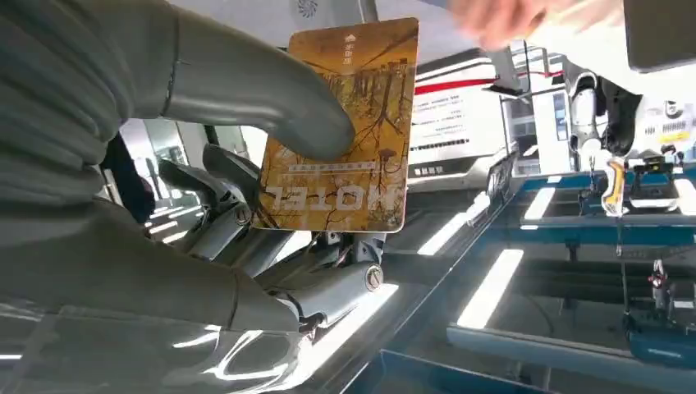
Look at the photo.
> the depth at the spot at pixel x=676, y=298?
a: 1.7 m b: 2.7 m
a
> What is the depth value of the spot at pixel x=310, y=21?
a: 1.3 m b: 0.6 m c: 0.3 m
a
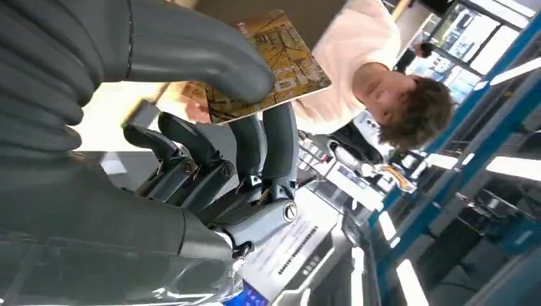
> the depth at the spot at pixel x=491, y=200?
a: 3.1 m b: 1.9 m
b
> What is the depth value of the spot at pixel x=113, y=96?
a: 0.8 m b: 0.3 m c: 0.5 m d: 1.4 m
c
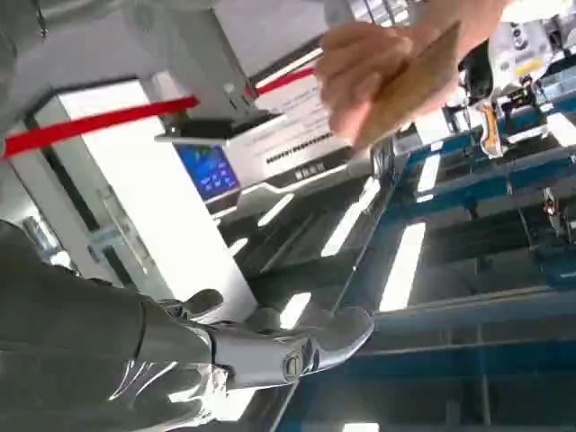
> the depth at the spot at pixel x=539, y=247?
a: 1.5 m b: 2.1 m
b
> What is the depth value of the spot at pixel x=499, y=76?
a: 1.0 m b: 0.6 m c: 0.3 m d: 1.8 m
d
